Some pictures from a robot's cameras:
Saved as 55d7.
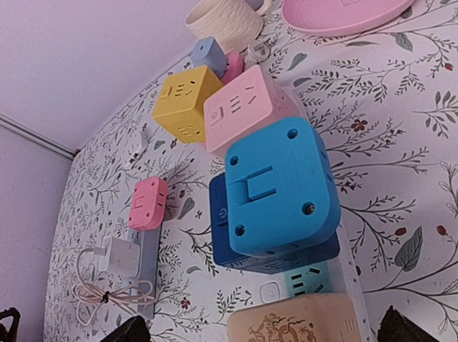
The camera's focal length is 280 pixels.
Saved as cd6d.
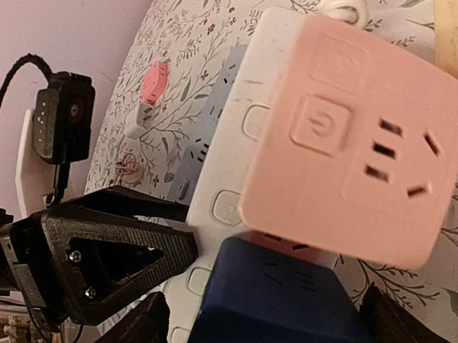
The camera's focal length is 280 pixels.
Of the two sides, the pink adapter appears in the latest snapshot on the right.
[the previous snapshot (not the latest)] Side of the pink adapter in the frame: left.
